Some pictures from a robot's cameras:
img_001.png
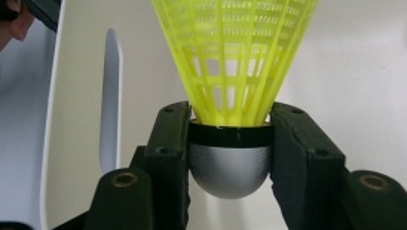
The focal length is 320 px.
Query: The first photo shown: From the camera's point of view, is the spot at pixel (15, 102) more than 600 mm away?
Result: Nope
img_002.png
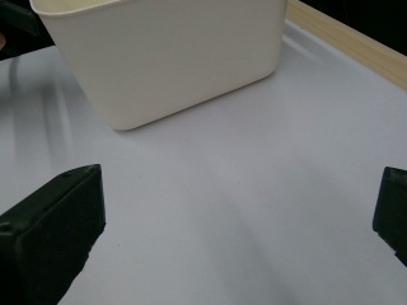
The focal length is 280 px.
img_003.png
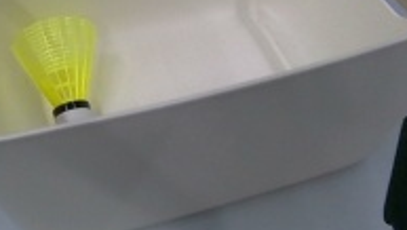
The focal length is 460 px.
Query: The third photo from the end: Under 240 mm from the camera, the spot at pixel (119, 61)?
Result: Yep
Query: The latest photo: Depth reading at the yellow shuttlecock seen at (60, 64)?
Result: 297 mm
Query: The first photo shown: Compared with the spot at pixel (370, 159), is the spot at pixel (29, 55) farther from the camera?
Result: Yep
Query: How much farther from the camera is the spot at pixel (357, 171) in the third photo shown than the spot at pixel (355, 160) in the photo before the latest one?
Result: 54 mm
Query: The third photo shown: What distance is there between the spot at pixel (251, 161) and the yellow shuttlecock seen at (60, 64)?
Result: 143 mm
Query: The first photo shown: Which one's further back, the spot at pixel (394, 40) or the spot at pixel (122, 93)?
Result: The spot at pixel (394, 40)
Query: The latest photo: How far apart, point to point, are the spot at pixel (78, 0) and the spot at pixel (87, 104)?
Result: 87 mm
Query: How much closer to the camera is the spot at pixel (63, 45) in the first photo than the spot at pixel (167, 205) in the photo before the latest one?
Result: 144 mm
